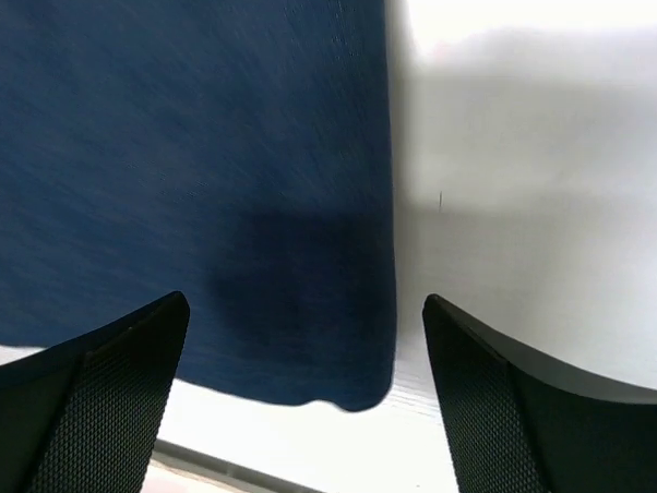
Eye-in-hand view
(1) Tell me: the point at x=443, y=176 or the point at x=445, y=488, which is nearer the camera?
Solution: point at x=443, y=176
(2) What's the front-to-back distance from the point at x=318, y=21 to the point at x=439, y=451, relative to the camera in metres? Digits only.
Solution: 0.102
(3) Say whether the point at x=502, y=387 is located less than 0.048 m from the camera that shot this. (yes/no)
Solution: no
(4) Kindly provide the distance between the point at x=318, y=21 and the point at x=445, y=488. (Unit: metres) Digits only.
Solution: 0.238
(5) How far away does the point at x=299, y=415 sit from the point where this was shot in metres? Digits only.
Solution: 0.240
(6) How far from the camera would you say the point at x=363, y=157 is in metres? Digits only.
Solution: 0.135
